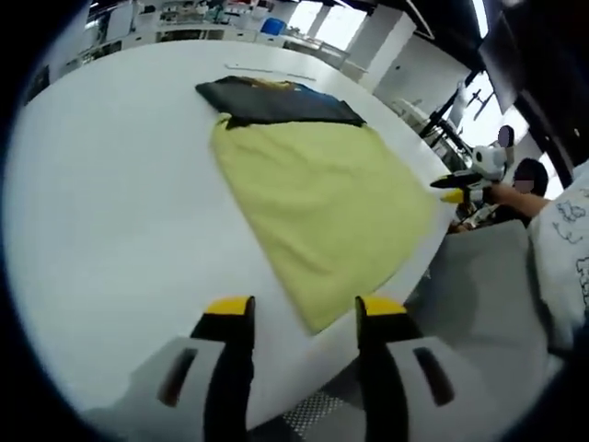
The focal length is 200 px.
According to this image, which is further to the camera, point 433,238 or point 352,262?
point 433,238

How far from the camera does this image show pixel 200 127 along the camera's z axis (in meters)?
0.20

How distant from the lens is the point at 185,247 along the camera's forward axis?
125mm

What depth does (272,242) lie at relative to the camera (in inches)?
6.20

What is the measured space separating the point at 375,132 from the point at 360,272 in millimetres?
340

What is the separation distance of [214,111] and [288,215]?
195 millimetres

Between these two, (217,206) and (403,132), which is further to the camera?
(403,132)

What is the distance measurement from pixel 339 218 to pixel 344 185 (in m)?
0.06

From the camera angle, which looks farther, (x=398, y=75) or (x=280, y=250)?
(x=398, y=75)

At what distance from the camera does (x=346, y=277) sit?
0.547ft

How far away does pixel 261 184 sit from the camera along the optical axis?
0.606 ft

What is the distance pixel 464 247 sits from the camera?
26.1 cm

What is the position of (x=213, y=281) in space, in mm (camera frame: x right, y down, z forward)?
(-63, 46, 121)

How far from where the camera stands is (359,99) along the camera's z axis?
1.889ft

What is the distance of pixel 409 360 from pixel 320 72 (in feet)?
2.93

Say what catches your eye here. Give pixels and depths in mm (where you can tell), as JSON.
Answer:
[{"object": "dark folded garment", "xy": [276, 101], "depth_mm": 292}, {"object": "white table", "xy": [110, 203]}, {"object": "yellow sheet", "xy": [313, 184], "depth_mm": 214}]

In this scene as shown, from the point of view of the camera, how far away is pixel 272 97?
30.1 cm

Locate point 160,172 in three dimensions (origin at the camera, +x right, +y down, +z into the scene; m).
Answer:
(-0.137, -0.042, 0.147)
